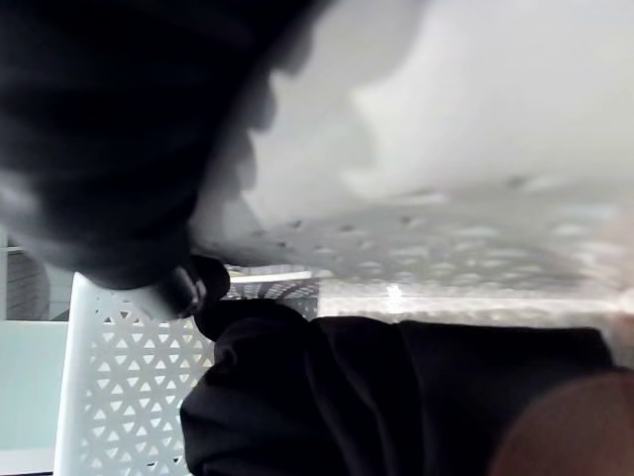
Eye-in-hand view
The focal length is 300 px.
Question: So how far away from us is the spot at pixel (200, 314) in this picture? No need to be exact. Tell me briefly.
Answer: 195 mm or so.

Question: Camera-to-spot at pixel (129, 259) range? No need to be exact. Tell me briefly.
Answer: It's about 71 mm away.

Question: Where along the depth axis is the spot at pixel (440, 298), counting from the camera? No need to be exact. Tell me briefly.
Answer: 174 mm.

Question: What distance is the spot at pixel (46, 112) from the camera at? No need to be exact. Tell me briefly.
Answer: It's about 39 mm away.

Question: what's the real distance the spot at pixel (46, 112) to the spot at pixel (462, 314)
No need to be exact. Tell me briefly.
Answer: It's about 184 mm.

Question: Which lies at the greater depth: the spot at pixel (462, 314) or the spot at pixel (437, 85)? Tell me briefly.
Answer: The spot at pixel (462, 314) sits farther back.

